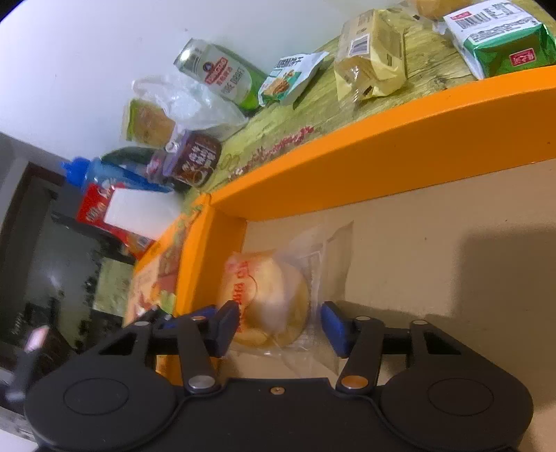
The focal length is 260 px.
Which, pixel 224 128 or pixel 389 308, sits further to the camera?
pixel 224 128

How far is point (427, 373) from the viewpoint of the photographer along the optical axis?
0.056 meters

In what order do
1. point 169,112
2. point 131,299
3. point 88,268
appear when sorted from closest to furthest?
point 169,112
point 131,299
point 88,268

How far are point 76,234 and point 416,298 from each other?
4.406 metres

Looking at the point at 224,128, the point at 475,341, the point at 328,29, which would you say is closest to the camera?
the point at 475,341

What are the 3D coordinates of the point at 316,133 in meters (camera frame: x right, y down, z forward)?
(0.037, -0.113, 0.248)

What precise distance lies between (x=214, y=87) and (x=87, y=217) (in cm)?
50.1

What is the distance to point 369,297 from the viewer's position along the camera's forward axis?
150 millimetres

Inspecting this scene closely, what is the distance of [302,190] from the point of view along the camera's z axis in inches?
7.45

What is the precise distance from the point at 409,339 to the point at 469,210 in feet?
0.284

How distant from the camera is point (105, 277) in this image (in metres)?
1.109

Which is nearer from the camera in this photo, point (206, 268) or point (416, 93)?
point (416, 93)

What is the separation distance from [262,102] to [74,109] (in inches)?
21.05

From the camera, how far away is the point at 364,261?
162 millimetres

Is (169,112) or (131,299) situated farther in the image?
(131,299)

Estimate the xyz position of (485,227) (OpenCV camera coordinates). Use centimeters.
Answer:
(10.8, -0.9, 10.5)

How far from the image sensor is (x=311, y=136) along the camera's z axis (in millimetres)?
254

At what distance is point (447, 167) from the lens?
119 millimetres

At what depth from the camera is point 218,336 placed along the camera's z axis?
9.6 cm

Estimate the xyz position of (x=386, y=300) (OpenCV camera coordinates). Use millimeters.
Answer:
(62, 33, 141)

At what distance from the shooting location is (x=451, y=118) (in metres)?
0.091

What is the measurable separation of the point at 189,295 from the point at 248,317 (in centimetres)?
12.5

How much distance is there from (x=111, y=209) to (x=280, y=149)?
1.225ft
